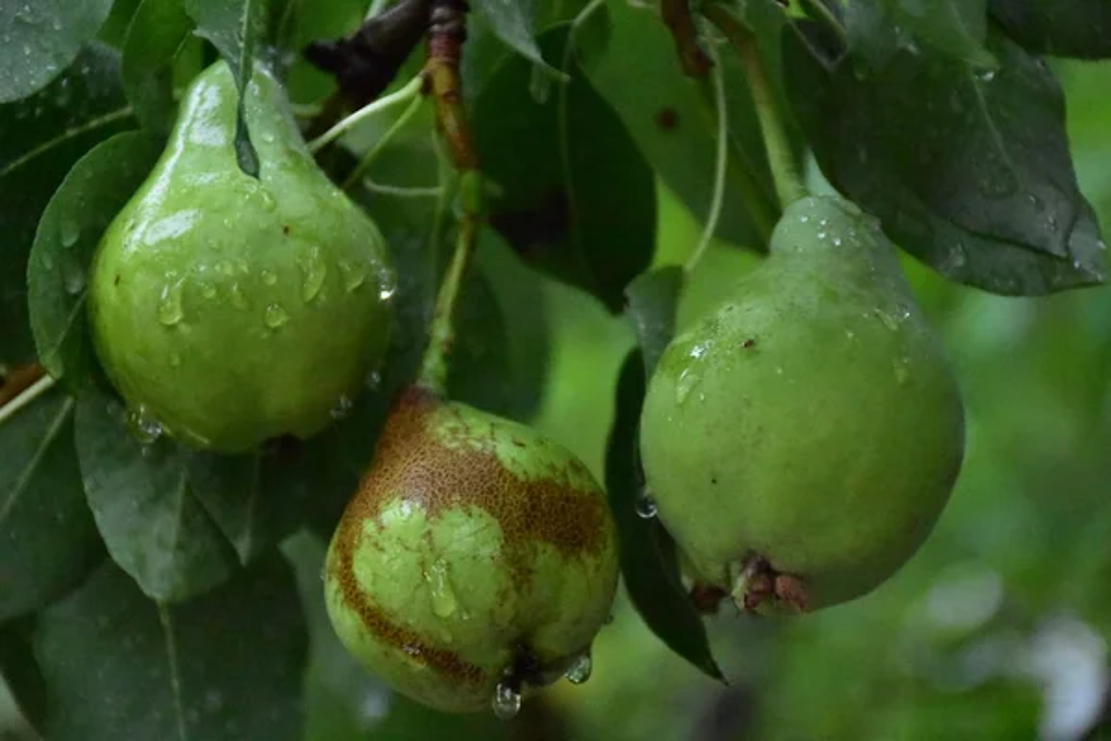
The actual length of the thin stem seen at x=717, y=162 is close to 0.047 metres.
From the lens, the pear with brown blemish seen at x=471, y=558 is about 0.412 metres away.
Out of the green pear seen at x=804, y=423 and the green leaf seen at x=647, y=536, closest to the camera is the green pear.
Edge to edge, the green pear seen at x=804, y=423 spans 0.057 metres.
